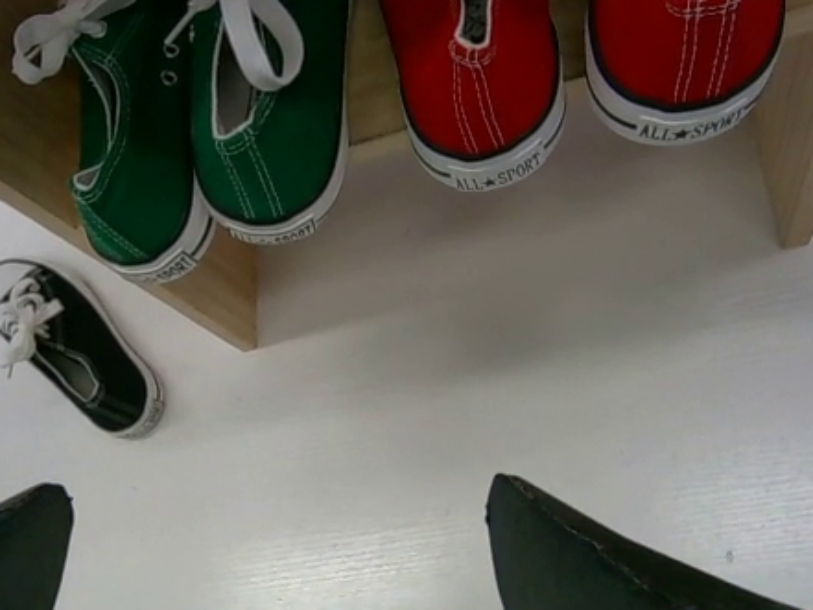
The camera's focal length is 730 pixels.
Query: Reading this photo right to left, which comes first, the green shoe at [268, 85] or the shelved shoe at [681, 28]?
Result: The shelved shoe.
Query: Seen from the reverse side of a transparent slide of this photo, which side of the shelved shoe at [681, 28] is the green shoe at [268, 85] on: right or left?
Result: Right.
